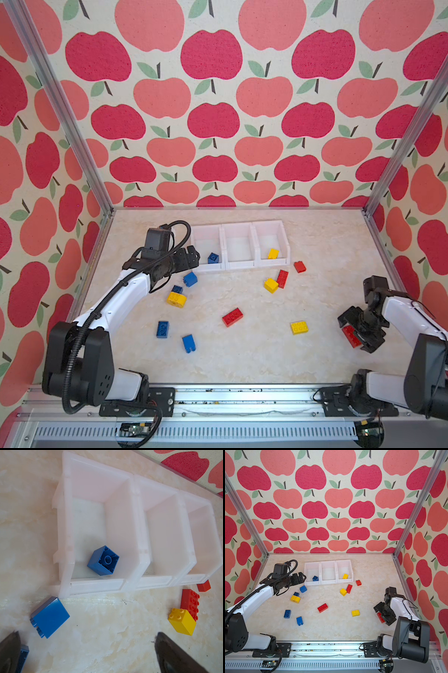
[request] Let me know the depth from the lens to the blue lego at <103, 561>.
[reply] 233 mm
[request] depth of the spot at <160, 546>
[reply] 339 mm
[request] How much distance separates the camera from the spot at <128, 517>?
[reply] 240 mm
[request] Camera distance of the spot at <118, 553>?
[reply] 260 mm
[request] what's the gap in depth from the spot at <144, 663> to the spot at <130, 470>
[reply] 67 mm
